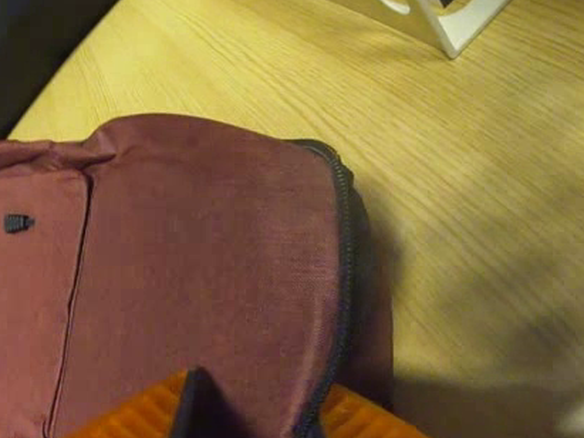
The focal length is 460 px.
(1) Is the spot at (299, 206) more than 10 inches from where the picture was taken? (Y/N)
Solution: N
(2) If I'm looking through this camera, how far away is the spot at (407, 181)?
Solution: 9.3 inches
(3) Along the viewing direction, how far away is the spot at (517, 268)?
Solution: 7.6 inches
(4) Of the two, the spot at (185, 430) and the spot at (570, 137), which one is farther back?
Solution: the spot at (570, 137)
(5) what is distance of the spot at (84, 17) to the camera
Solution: 20.7 inches
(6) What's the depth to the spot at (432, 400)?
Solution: 7.6 inches
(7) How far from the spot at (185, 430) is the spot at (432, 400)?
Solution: 5.2 inches
